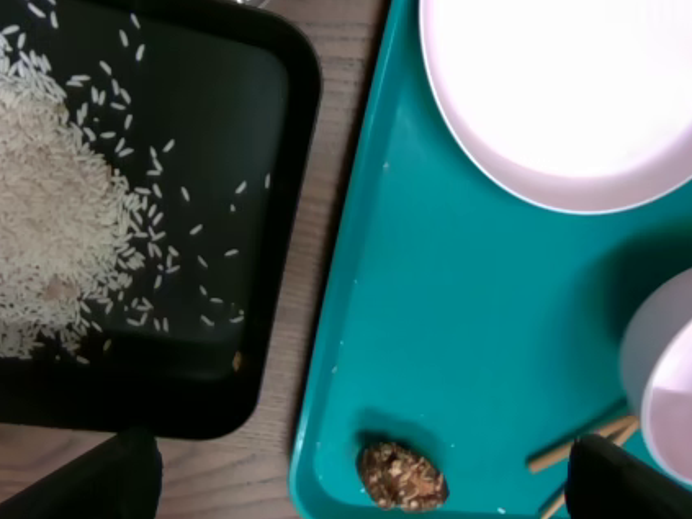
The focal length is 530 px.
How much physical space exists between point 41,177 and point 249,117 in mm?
94

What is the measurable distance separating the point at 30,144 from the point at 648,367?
301mm

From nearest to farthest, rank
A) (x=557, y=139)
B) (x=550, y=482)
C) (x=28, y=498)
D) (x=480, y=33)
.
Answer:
(x=28, y=498) → (x=480, y=33) → (x=557, y=139) → (x=550, y=482)

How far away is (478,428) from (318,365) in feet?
0.369

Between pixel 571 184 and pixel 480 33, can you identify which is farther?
pixel 571 184

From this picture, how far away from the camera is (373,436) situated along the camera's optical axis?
0.305 meters

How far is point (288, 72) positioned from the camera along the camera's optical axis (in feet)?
0.789

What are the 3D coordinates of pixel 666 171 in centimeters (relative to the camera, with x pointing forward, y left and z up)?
(26.9, -16.7, 4.6)

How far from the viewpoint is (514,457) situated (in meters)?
0.327

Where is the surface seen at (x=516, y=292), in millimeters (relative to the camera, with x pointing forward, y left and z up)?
(293, -95, -18)

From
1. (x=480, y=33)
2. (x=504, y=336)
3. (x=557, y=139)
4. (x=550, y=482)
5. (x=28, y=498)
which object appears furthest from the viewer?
(x=550, y=482)

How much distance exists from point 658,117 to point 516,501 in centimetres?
24.7

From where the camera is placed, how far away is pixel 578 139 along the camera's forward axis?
0.269 metres

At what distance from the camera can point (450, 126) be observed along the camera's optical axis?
0.241 meters

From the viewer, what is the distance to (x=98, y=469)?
7.6cm

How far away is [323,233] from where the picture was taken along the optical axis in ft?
0.882

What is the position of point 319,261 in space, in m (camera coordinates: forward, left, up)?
(0.273, 0.013, -0.001)

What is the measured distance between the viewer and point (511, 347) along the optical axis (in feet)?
0.995

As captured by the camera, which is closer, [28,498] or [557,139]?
[28,498]

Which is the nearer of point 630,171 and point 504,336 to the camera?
point 630,171

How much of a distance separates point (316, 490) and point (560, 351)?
16.4cm

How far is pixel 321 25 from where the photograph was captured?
24.1 cm

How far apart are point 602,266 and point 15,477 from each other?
33.9cm
